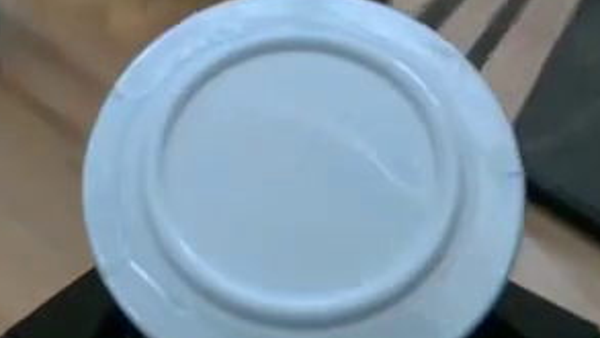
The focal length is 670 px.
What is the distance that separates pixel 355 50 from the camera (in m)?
0.081

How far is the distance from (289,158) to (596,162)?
2110 millimetres

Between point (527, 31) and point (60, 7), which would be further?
point (527, 31)

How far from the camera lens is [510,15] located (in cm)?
32.7

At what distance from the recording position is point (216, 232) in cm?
7.3

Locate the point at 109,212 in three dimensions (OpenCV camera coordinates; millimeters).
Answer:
(-22, 5, 75)

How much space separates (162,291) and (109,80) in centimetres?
40.8

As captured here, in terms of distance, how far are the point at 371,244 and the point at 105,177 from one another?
0.032 m

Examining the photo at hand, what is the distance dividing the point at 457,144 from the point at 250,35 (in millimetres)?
28

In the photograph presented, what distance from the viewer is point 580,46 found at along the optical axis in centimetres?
247.4

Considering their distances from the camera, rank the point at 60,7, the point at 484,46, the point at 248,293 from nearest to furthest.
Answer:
the point at 248,293 < the point at 60,7 < the point at 484,46

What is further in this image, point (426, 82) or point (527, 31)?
point (527, 31)

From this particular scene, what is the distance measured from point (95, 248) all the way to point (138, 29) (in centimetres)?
16.8

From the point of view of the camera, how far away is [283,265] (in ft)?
0.238

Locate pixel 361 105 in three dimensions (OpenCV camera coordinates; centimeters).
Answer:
(0.7, -0.7, 8.0)

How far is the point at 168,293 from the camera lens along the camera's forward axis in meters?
0.071

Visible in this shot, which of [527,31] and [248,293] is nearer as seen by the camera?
[248,293]

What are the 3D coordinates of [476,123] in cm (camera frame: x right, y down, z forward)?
(2.0, -0.5, 8.2)

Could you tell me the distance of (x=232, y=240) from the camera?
0.073 metres

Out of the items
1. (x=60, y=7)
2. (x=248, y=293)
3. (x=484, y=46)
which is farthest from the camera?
(x=484, y=46)

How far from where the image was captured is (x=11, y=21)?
1.520ft

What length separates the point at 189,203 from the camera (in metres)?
0.074
